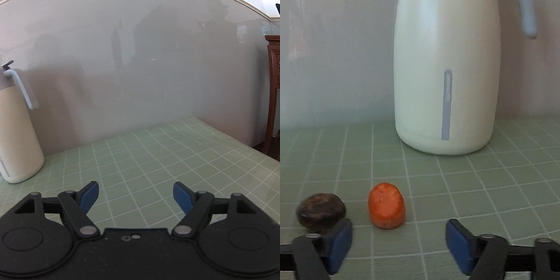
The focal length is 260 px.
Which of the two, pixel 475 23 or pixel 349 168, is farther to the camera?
pixel 349 168

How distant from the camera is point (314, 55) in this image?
35.0 centimetres

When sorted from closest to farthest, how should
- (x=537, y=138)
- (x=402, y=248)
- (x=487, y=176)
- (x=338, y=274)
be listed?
(x=338, y=274)
(x=402, y=248)
(x=487, y=176)
(x=537, y=138)

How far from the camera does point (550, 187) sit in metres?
0.24

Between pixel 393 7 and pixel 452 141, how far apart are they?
21.2 cm

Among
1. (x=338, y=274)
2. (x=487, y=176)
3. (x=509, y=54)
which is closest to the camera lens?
(x=338, y=274)

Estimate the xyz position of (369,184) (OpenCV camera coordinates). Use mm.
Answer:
(-49, 43, 248)

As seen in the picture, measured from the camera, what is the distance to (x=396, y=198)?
7.71 inches

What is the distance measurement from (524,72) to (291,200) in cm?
38.9

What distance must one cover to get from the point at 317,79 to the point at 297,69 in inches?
1.38

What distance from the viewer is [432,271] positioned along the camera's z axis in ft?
0.53

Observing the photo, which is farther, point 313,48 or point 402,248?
point 313,48

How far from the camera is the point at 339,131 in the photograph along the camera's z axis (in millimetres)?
353

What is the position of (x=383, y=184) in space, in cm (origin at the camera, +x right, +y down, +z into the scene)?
(-2.9, 3.6, 20.5)

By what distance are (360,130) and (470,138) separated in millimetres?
155

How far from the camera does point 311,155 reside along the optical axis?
29.3 cm

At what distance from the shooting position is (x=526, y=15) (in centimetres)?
25.2

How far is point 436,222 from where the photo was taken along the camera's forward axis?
0.20m

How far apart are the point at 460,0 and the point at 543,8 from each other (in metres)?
0.22

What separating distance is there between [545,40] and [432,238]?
37.1 cm

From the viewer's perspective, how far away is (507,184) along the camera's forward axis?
9.86 inches

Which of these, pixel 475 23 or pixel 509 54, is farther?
pixel 509 54

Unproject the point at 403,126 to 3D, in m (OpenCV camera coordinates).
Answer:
(-0.019, -0.017, 0.304)
